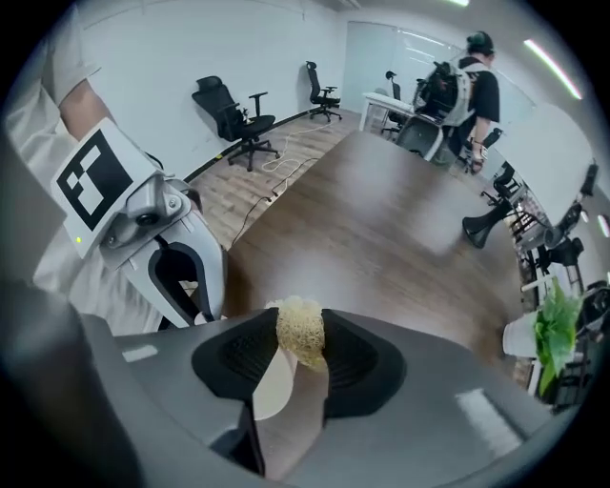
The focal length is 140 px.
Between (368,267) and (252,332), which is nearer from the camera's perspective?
(252,332)

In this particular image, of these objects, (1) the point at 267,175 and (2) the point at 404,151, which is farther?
(1) the point at 267,175

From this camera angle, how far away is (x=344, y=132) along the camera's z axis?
2077 mm

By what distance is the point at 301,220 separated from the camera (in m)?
0.258

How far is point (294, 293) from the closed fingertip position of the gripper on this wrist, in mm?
95

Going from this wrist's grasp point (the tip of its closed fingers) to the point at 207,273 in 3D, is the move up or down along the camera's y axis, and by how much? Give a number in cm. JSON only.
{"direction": "up", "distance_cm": 2.3}

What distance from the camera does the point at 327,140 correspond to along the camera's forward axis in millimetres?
1878

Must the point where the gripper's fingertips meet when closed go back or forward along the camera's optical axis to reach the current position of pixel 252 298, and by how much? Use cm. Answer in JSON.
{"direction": "forward", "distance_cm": 8.7}

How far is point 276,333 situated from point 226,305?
0.139 meters

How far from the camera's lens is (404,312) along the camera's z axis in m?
0.180

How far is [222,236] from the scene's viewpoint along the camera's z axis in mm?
1088

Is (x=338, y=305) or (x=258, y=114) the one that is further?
(x=258, y=114)

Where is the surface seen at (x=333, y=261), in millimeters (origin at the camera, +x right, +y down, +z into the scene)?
(47, 35, 221)

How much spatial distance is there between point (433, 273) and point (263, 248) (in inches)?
12.10

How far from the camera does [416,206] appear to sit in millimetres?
282

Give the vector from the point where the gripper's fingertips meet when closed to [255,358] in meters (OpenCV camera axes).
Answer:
(-0.019, 0.013, -0.042)

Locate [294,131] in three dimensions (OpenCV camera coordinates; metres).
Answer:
(-0.152, -1.783, 2.038)

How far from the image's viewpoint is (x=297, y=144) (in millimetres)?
1795

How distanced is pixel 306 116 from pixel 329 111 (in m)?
0.488

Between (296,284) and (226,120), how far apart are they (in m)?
1.602

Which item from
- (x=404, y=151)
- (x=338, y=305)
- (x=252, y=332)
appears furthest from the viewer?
(x=404, y=151)

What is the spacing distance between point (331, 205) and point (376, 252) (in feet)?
0.402

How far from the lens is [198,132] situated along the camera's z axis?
1189mm

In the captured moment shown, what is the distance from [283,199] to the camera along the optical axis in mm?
282

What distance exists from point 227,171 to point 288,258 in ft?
5.795

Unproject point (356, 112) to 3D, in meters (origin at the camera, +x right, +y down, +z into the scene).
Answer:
(1.322, -3.126, 2.751)

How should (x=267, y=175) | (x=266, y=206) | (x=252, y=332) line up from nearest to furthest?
(x=252, y=332), (x=266, y=206), (x=267, y=175)
